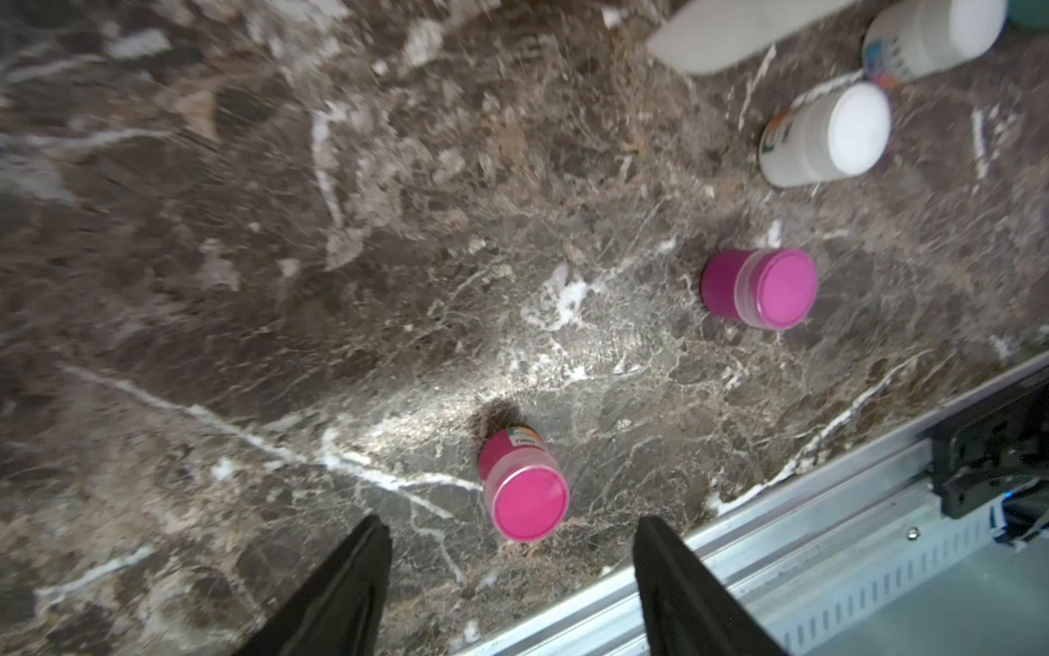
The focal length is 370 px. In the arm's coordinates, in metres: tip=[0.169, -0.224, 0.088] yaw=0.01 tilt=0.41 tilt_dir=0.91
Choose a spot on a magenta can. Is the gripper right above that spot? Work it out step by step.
Magenta can: at (526, 488)
Spot straight below the gripper: (468, 418)
Offset right in the picture ≈ 0.018 m
Offset up in the picture ≈ -0.017 m
Picture right, in the arm's axes = (cos(yaw), sin(yaw)) = (cos(0.01), sin(0.01)) = (1.000, 0.010)
Picture up, in the arm's axes = (-sin(yaw), cos(yaw)) = (-0.010, 1.000)
Move = offset right · picture right + offset up · picture up = 0.018 · (1.000, 0.010) + (-0.017) · (-0.010, 1.000) = (0.018, -0.017) m
New position = tip + move = (0.169, -0.224) + (0.018, -0.017) = (0.187, -0.241) m
Length of the move = √(0.018² + (-0.017)²) = 0.025 m
Lined up (within 0.02 m)? 0.025 ≥ 0.02, so no
